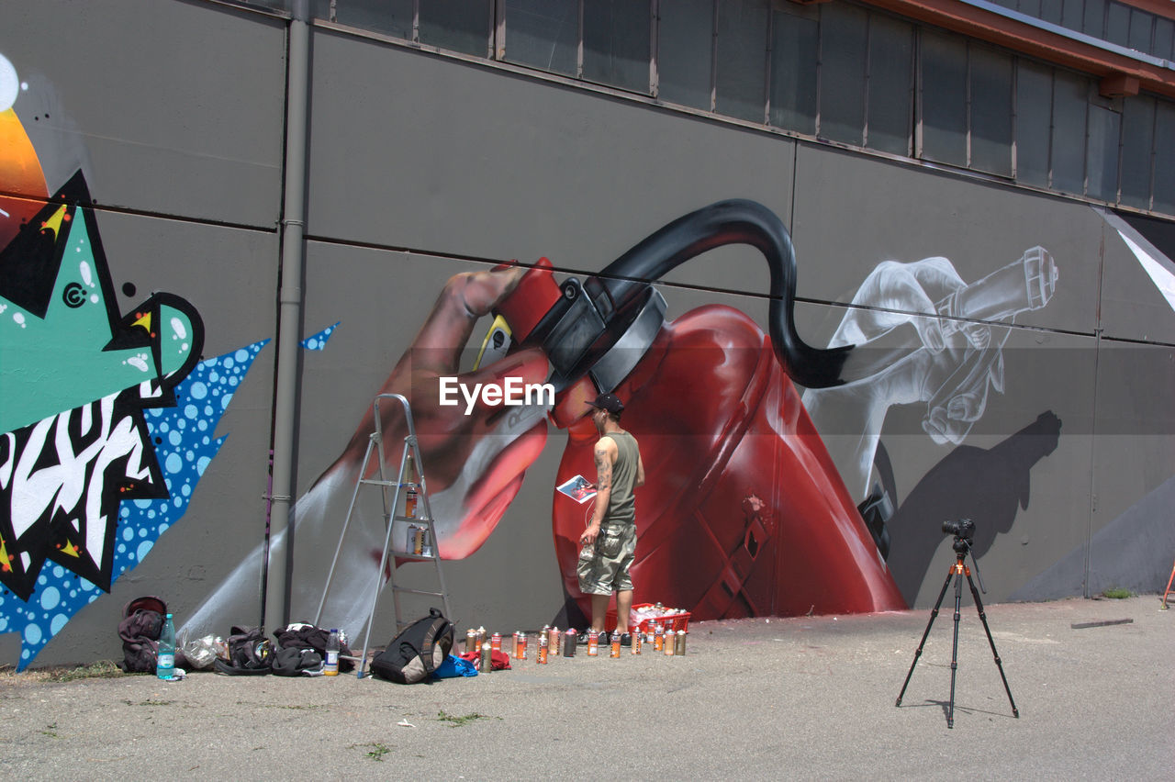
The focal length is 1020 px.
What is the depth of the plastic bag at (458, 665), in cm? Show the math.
Opposite edges: (432, 673), (478, 670)
Physical span: about 32.5 cm
Span in pixels = sqrt((478 - 432)^2 + (673 - 670)^2) = 46 px
Depth = focal length * physical span / span in pixels = 1020 * 32.5 / 46 = 720.7 cm
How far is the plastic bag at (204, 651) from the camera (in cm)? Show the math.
Opposite edges: (184, 658), (227, 642)
Physical span: about 30.4 cm
Span in pixels = sqrt((227 - 184)^2 + (658 - 642)^2) = 46 px
Depth = focal length * physical span / span in pixels = 1020 * 30.4 / 46 = 674.1 cm
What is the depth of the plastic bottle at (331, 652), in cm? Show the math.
Opposite edges: (332, 628), (330, 676)
Physical span: about 32.9 cm
Span in pixels = sqrt((332 - 330)^2 + (676 - 628)^2) = 48 px
Depth = focal length * physical span / span in pixels = 1020 * 32.9 / 48 = 699.1 cm
